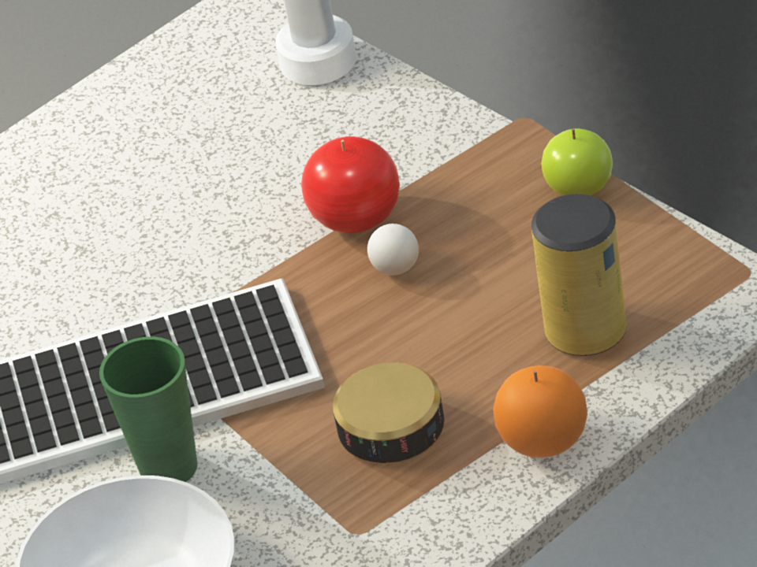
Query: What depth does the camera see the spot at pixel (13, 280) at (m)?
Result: ~2.44 m
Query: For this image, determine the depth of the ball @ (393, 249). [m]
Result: ~2.35 m
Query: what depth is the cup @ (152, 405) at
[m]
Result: ~2.15 m
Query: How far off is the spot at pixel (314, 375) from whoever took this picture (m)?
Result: ~2.28 m
